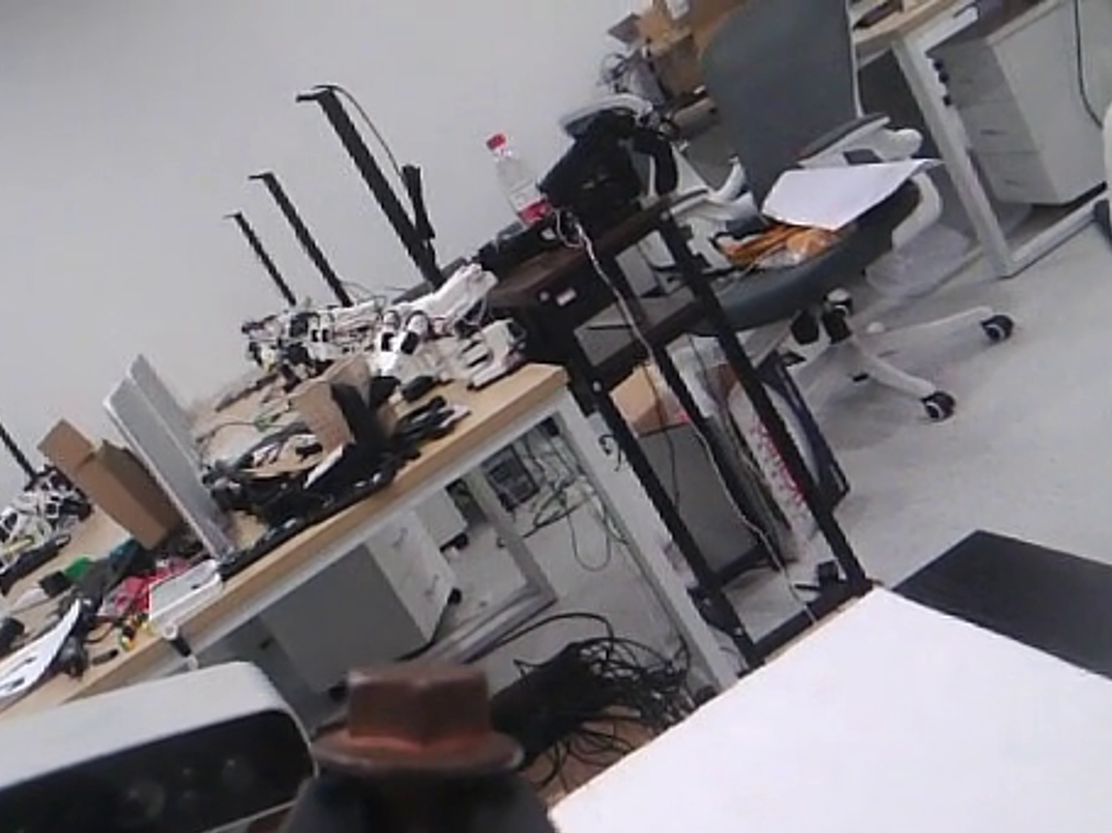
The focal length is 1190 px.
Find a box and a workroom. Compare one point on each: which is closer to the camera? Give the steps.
Box: at (108, 475), depth ≈ 218.4 cm
Workroom: at (419, 587), depth ≈ 335.8 cm
Comparison: 218.4 < 335.8
Closer to the camera: box
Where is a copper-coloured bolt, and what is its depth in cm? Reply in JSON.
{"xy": [419, 719], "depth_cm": 11.0}
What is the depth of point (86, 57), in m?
4.658
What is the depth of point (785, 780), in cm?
64.1
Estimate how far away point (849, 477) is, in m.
2.746
